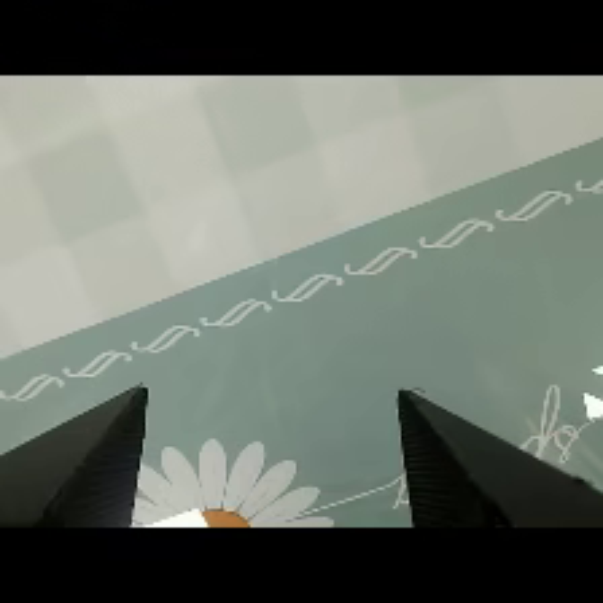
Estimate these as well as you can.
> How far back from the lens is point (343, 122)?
0.275 metres
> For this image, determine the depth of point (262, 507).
0.337 metres
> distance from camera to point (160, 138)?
0.275 metres
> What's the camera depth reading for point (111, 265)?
0.293 metres
